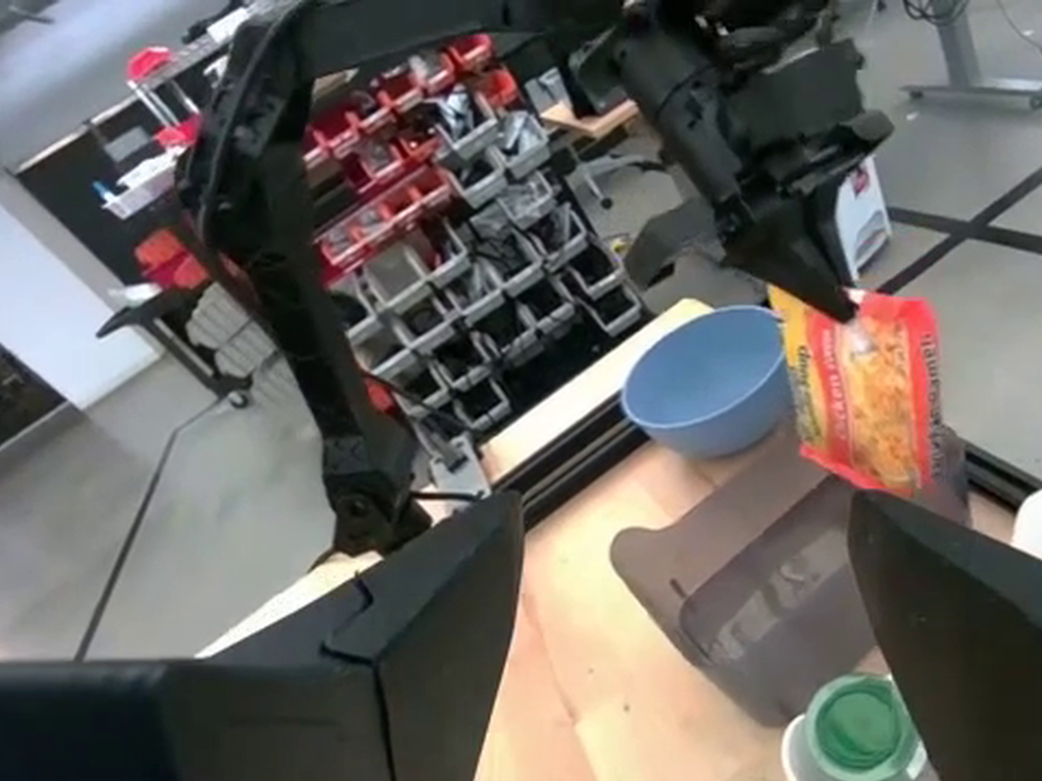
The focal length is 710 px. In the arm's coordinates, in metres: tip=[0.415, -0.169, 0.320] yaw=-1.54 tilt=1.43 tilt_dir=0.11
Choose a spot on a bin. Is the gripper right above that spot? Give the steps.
Bin: pixel (774, 572)
Spot straight below the gripper: below the image
Offset right in the image ≈ -0.044 m
Offset up in the image ≈ 0.263 m
Image right, in the arm's axes = (cos(yaw), sin(yaw)) = (cos(-1.54), sin(-1.54)) = (0.031, -1.000)
Image up, in the arm's axes = (-sin(yaw), cos(yaw)) = (1.000, 0.031)
Move = offset right × image right + offset up × image up = -0.044 × (0.031, -1.000) + 0.263 × (1.000, 0.031) = (0.262, 0.052) m
Target = tip + move = (0.415, -0.169) + (0.262, 0.052) = (0.677, -0.117) m
Length of the move = √(0.262² + 0.052²) = 0.267 m
Lined up (within 0.02 m)? 0.267 ≥ 0.02, so no
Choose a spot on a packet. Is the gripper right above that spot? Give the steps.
Packet: pixel (870, 393)
Spot straight below the gripper: below the image
Offset right in the image ≈ 0.056 m
Offset up in the image ≈ 0.256 m
Image right, in the arm's axes = (cos(yaw), sin(yaw)) = (cos(-1.54), sin(-1.54)) = (0.031, -1.000)
Image up, in the arm's axes = (-sin(yaw), cos(yaw)) = (1.000, 0.031)
Move = offset right × image right + offset up × image up = 0.056 × (0.031, -1.000) + 0.256 × (1.000, 0.031) = (0.258, -0.048) m
Target = tip + move = (0.415, -0.169) + (0.258, -0.048) = (0.673, -0.217) m
Length of the move = √(0.258² + (-0.048)²) = 0.262 m
Lined up (within 0.02 m)? 0.262 ≥ 0.02, so no
